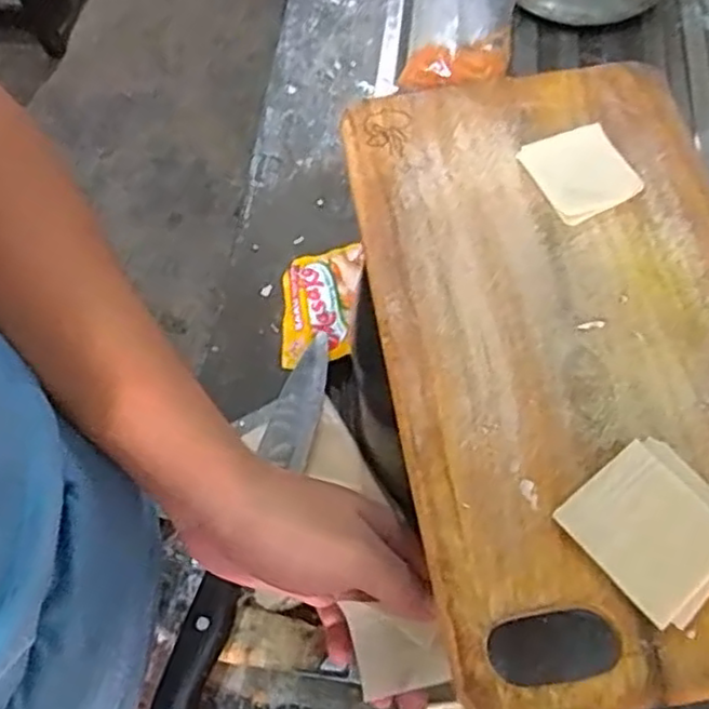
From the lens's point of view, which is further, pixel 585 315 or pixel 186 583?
pixel 186 583

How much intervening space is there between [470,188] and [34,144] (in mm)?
209

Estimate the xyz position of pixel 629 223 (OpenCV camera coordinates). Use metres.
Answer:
(0.135, -0.065, 0.366)

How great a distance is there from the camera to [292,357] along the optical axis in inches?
20.20

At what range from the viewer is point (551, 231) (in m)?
0.365

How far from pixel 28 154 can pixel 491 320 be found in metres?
0.222

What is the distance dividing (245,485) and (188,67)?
5.414ft

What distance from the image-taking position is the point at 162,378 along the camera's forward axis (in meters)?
0.325

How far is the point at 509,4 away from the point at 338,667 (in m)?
0.555

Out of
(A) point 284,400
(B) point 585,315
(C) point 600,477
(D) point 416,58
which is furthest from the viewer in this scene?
(D) point 416,58

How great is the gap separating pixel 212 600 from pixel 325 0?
1.785ft

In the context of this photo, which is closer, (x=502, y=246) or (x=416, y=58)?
(x=502, y=246)

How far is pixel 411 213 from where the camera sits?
14.68 inches

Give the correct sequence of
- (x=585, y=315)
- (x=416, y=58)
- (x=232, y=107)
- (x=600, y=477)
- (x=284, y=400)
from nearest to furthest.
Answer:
(x=600, y=477), (x=585, y=315), (x=284, y=400), (x=416, y=58), (x=232, y=107)

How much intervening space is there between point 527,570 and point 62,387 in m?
0.210

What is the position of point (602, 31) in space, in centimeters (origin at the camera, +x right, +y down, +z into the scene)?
(21.9, -28.5, 65.6)

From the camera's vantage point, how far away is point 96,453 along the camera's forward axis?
1.120 feet

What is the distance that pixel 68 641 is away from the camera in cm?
30.0

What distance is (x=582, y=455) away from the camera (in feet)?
1.019

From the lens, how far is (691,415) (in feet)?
1.049

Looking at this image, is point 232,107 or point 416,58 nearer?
point 416,58

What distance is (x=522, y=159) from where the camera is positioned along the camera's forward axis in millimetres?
383

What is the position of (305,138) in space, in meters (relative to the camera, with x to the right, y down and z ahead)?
(-0.041, -0.178, 0.613)
